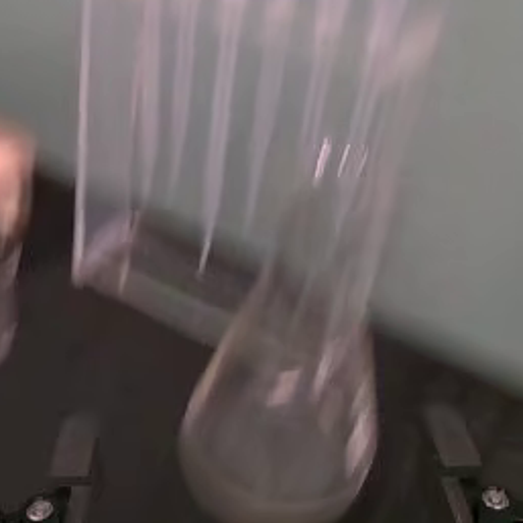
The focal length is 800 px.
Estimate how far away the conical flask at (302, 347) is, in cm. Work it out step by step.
Real size ≈ 6.4 cm
Edge pixels: (237, 314), (373, 383)
Apparent size = √((373 − 237)² + (383 − 314)²) = 153 px
Depth = focal length × real size / apparent size = 800 × 6.4 / 153 = 33.5 cm
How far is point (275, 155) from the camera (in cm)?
73.8
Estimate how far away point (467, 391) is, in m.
0.40
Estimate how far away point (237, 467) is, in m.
0.35
